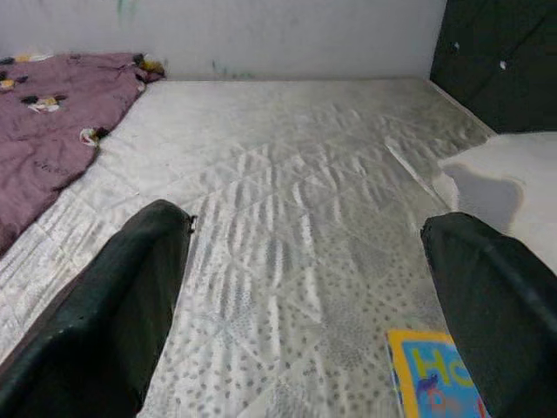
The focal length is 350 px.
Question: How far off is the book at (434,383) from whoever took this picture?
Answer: Around 435 mm.

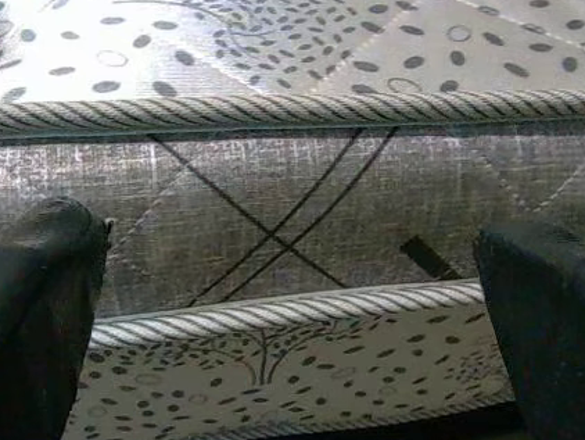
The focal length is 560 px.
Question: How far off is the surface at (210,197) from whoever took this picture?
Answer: Around 176 mm.

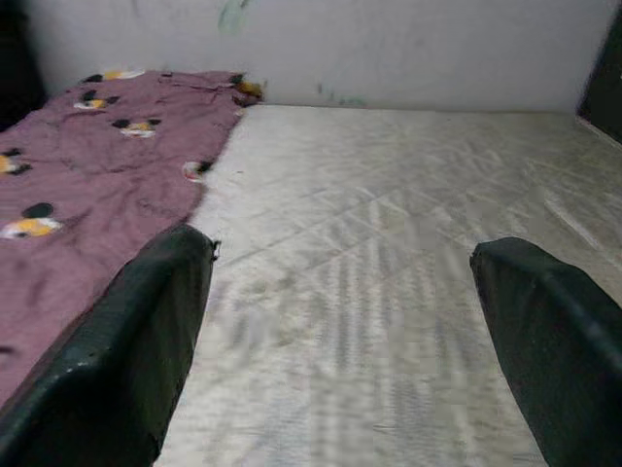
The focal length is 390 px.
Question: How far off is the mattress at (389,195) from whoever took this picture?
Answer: Around 877 mm.

